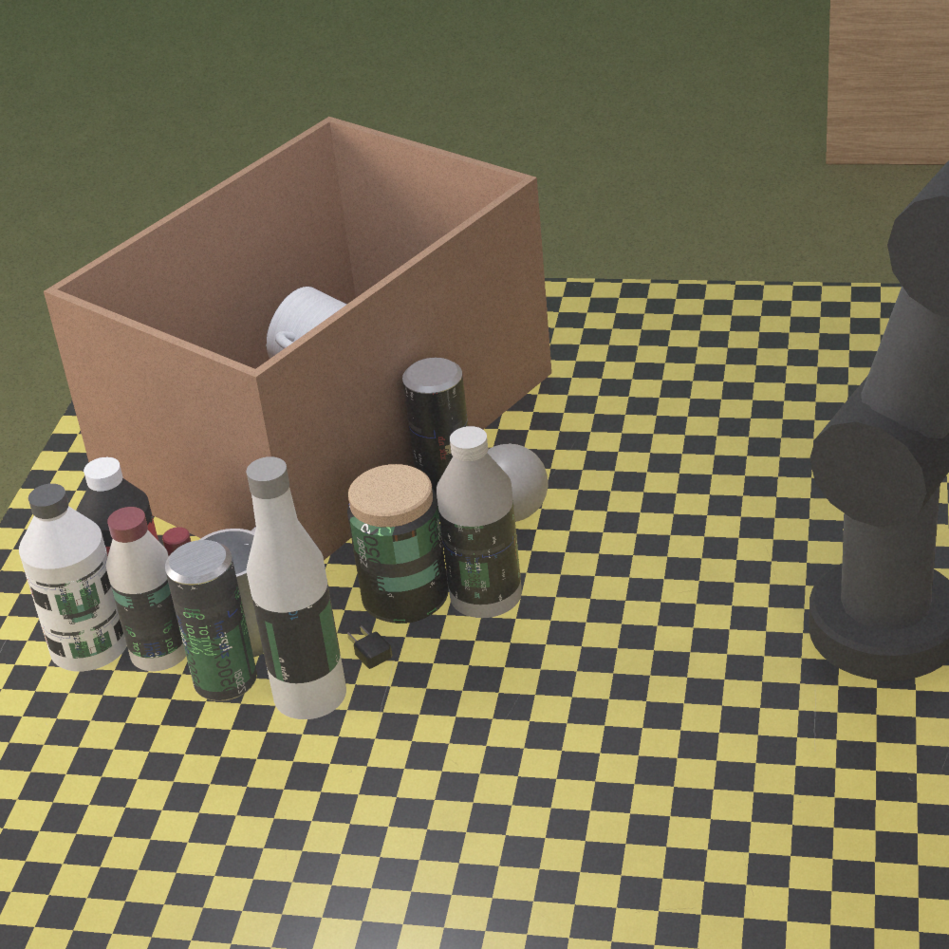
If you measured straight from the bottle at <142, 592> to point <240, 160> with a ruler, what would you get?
Around 7.5 ft.

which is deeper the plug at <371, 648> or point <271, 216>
Point <271, 216>.

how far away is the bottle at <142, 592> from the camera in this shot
Around 5.0 ft.

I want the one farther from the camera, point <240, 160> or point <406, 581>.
Point <240, 160>.

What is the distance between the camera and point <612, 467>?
Around 5.7 ft.

